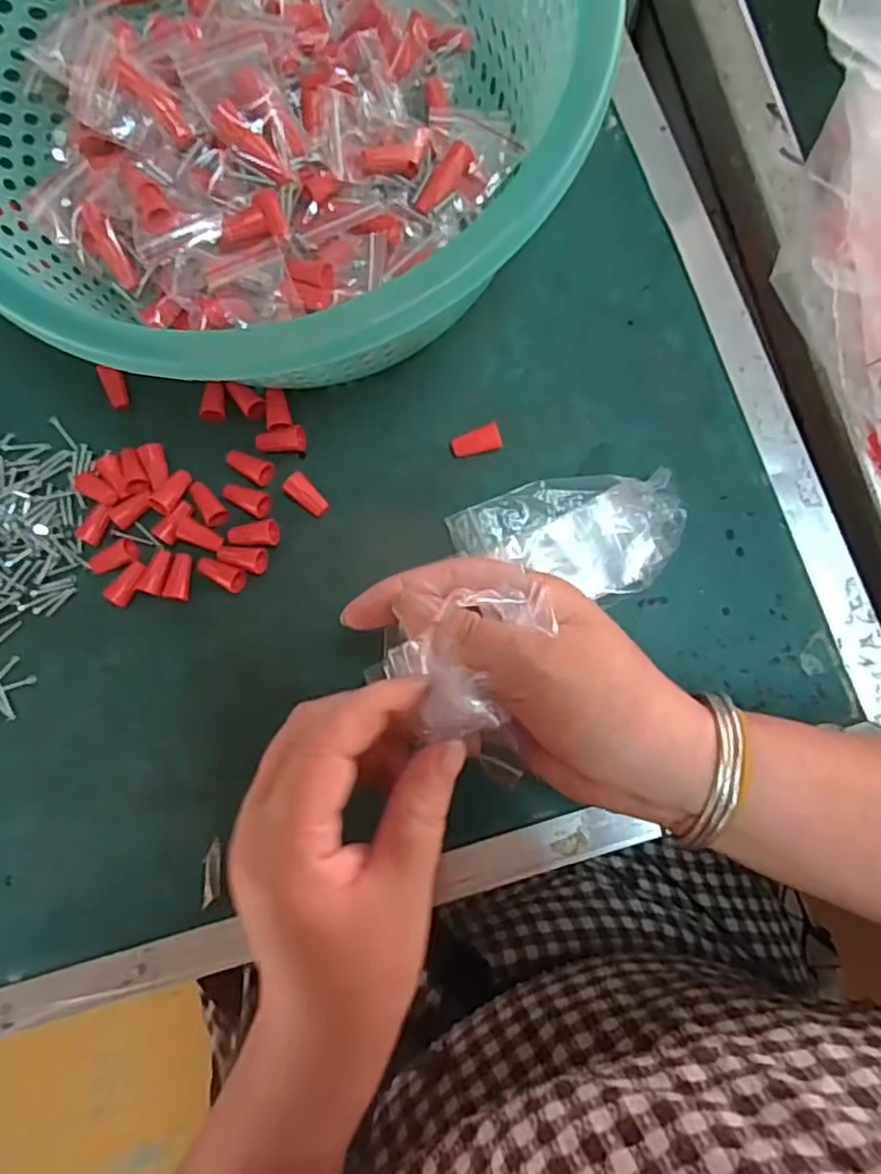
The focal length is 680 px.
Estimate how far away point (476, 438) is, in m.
0.320
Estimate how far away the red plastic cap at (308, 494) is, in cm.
32.5
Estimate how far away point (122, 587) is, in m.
0.324
